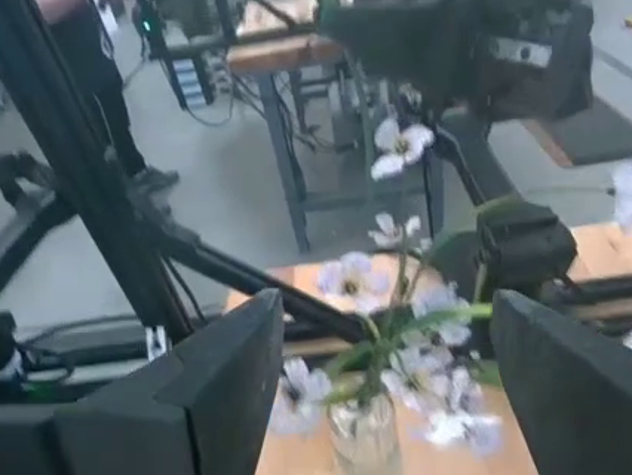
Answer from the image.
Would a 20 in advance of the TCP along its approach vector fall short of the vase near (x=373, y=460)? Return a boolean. false
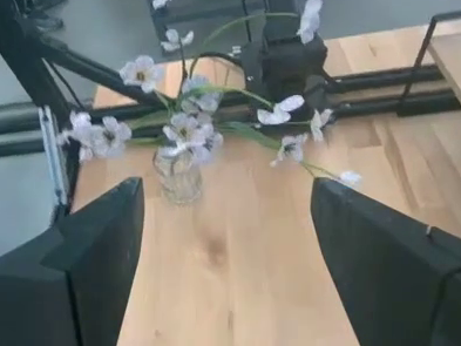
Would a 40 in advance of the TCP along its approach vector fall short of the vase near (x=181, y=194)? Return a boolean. false
